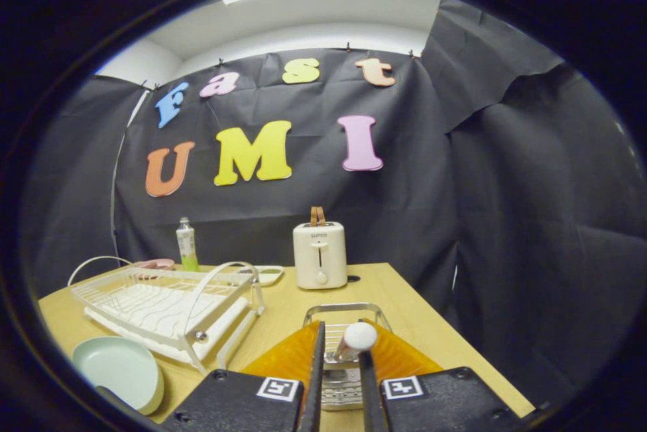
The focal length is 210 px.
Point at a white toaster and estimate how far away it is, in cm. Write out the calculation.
Position in the image: (319, 241)
Edge pixels: (294, 257), (345, 253)
Size in the image = √((345 − 294)² + (257 − 253)²) = 51 px
True size ≈ 12.0 cm
Distance = focal length × true size ÷ size in the image = 210 × 12.0 ÷ 51 = 49.4 cm
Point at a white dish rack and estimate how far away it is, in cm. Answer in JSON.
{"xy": [168, 308], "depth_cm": 28.9}
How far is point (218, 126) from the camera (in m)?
0.72
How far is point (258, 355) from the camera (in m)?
0.22
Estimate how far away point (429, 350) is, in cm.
23.2
